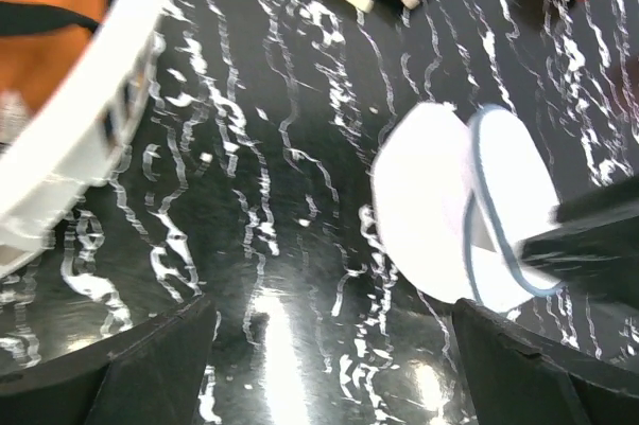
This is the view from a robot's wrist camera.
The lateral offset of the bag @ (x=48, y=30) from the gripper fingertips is 10.3cm left.
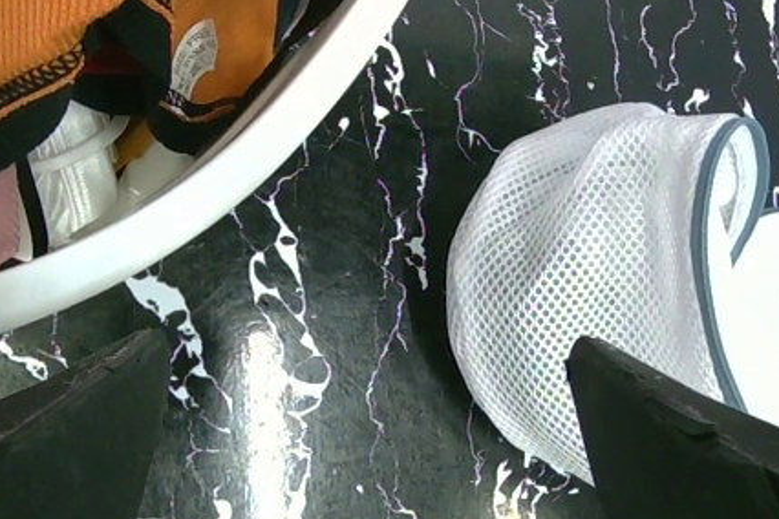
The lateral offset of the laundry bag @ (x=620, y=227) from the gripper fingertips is 9.4cm right.
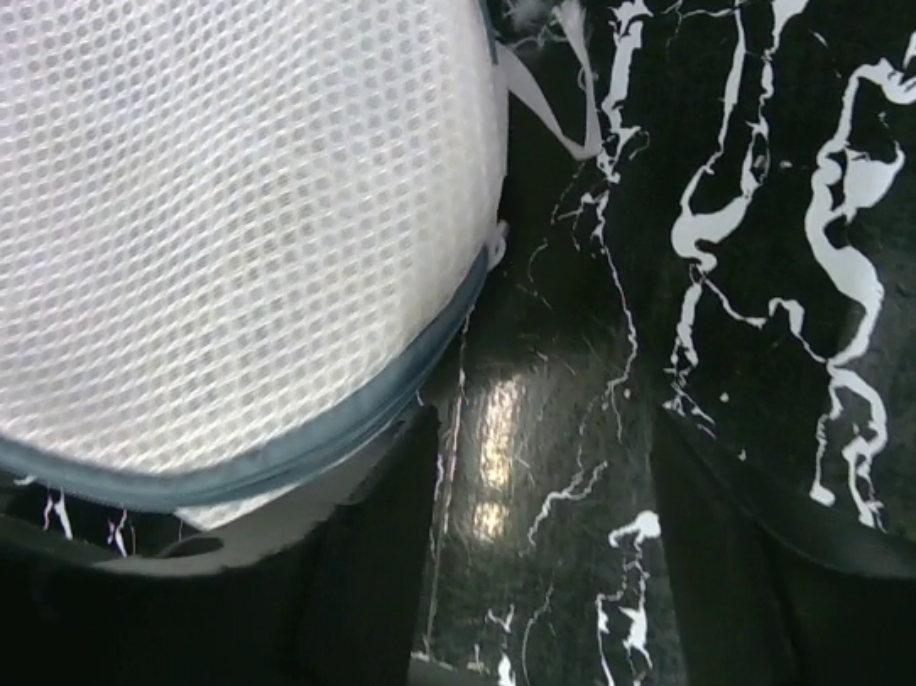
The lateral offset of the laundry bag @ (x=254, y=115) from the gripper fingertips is 6.4cm left.
